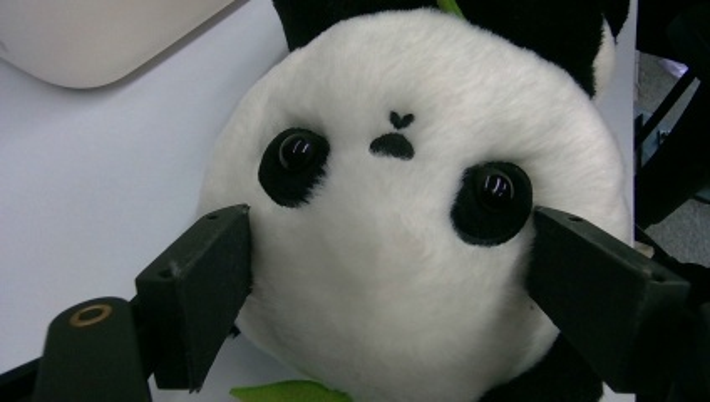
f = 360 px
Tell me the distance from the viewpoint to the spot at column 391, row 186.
9.7 cm

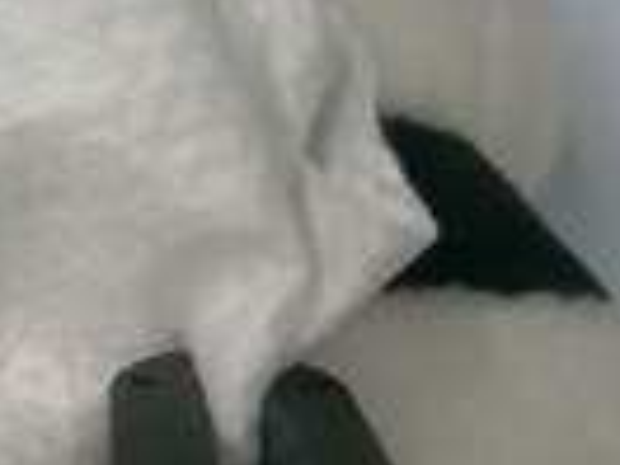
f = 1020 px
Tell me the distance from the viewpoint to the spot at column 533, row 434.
13.4 cm

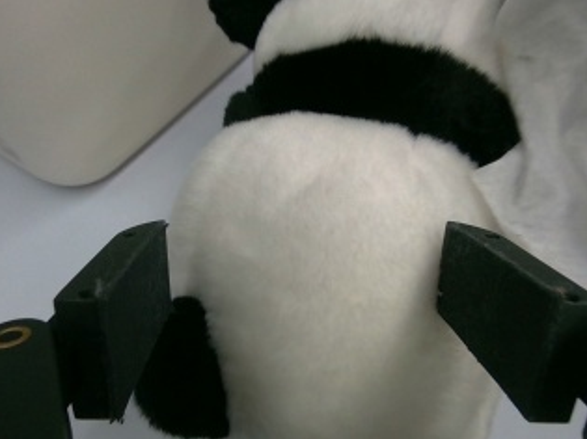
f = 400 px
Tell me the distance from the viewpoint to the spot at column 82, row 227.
22.5 cm

